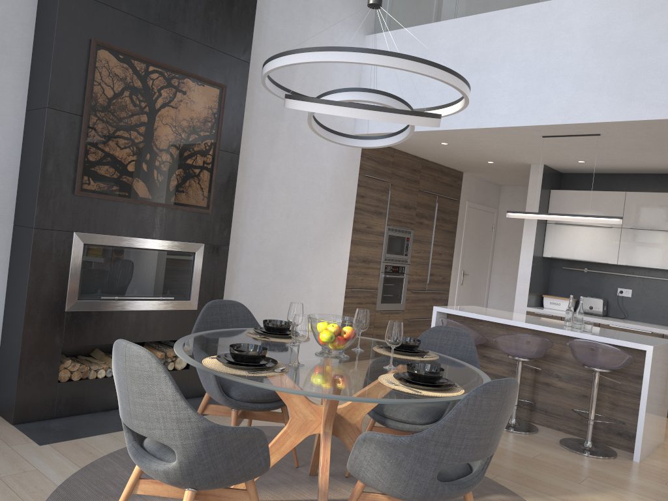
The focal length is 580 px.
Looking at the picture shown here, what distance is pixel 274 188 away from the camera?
17.6 feet

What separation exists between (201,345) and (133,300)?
5.09 feet

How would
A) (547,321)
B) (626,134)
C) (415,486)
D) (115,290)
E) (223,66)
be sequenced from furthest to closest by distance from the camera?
(547,321) > (626,134) > (223,66) > (115,290) > (415,486)

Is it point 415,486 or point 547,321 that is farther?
point 547,321

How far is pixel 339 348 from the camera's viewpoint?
9.04ft

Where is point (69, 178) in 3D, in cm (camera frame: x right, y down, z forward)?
(-166, -45, 363)

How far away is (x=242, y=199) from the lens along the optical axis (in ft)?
16.7

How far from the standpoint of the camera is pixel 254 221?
17.1 ft

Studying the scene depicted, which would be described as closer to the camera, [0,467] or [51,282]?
[0,467]

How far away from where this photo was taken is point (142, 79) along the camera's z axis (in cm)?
392

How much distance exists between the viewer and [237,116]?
4572 millimetres

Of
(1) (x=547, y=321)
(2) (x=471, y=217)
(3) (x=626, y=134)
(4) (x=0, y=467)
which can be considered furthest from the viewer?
(2) (x=471, y=217)

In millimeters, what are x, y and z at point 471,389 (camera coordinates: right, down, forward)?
(581, 587, 2448)

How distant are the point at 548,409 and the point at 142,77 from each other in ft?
13.4

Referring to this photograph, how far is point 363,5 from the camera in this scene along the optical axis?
6.06 meters

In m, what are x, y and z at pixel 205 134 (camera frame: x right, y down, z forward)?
(-0.97, -0.87, 4.34)

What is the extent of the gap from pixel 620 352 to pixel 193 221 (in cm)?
326

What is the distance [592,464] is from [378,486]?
249cm

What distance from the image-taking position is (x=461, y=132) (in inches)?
214

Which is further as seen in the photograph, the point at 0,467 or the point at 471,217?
the point at 471,217

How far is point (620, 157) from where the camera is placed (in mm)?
5760

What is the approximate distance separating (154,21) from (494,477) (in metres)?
3.73

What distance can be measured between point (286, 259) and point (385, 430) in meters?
2.56
